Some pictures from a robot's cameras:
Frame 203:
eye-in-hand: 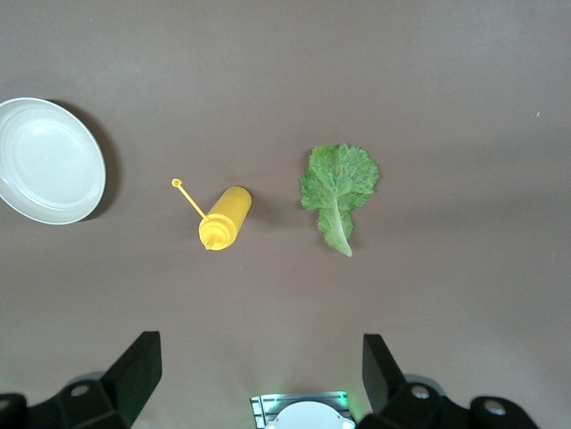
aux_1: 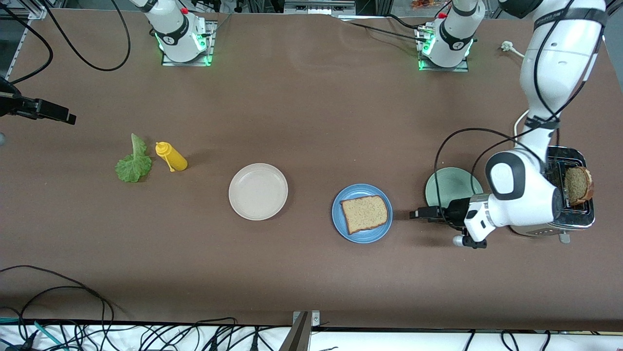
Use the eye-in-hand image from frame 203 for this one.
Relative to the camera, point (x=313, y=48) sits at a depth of 481 millimetres.
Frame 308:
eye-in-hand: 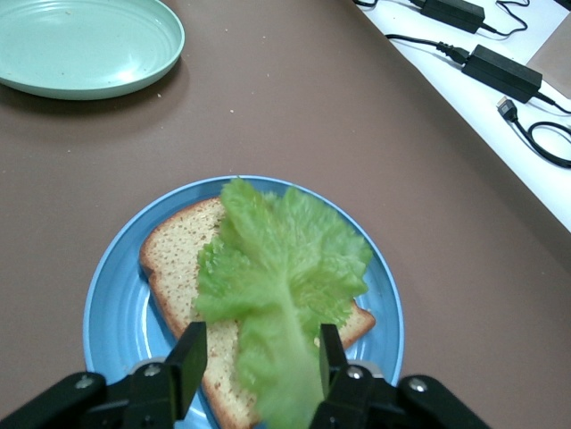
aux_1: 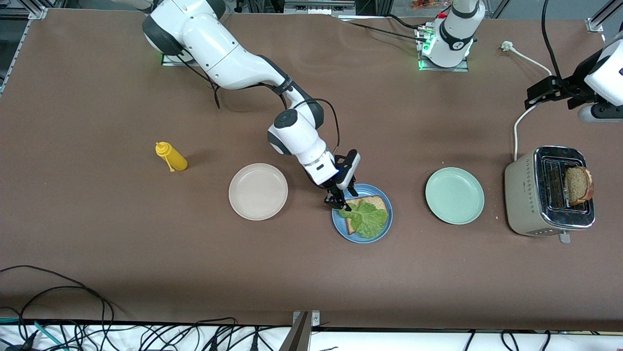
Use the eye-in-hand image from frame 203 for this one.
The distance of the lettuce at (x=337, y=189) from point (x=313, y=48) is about 203 millimetres.
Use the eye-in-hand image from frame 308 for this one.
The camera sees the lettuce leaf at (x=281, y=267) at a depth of 205 millimetres.
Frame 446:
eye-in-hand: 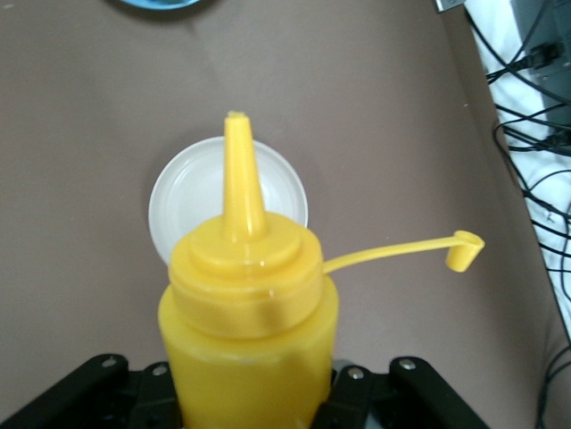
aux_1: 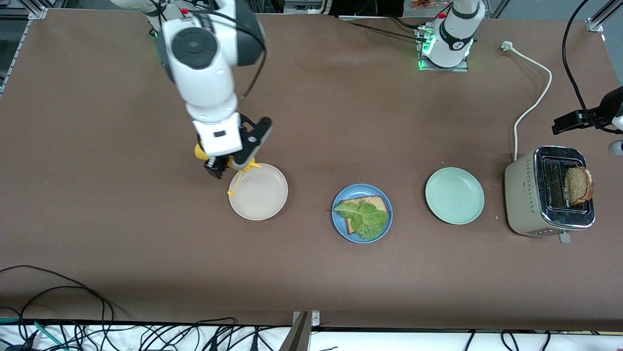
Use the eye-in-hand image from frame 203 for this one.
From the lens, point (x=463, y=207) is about 546 millimetres away.
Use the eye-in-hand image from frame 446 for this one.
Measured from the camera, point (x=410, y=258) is 512 millimetres away.
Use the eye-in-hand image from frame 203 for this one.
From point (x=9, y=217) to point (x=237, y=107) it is 448 millimetres.
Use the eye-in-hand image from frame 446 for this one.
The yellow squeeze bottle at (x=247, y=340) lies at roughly 85 millimetres from the camera.
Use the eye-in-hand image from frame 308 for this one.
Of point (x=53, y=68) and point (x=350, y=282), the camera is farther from point (x=53, y=68).
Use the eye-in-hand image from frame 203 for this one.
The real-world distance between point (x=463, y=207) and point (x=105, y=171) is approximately 578 millimetres.
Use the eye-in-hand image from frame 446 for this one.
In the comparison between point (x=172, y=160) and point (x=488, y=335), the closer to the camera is point (x=172, y=160).
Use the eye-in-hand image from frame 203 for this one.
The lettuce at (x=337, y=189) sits 523 millimetres from the camera.
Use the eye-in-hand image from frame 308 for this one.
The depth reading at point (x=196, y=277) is 209 millimetres.
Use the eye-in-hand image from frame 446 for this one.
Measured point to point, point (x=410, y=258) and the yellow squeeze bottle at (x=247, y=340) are 469 millimetres apart.
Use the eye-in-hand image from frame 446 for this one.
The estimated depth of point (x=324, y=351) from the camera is 96 millimetres.
